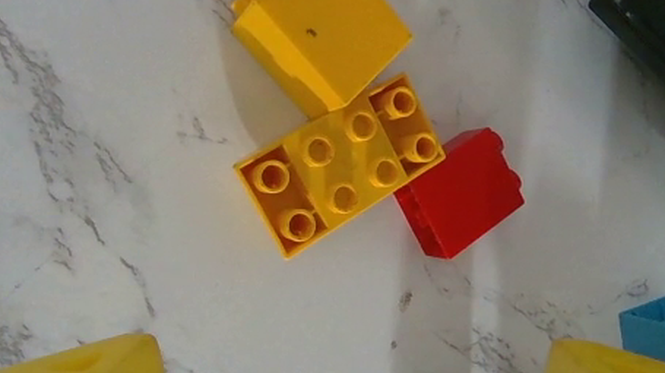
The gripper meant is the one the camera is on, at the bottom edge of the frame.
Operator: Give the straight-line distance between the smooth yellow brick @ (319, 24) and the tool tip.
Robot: 100 millimeters, roughly.
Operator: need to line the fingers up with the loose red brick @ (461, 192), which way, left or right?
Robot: Should be right.
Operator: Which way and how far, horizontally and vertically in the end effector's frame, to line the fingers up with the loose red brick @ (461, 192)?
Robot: The sideways and vertical offset from the gripper's axis to the loose red brick @ (461, 192) is 36 millimeters to the right and 25 millimeters down.
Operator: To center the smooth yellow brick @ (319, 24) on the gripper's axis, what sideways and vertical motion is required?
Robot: To line the gripper up with the smooth yellow brick @ (319, 24) in its own frame, it should move 11 millimeters to the left and 34 millimeters up.
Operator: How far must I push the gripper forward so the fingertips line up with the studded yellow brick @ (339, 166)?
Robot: Something like 86 millimeters.
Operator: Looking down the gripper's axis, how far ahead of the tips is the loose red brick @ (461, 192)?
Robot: That'd be 103 millimeters.
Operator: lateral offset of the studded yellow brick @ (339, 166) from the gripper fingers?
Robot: 5 millimeters to the left to line up with the studded yellow brick @ (339, 166).
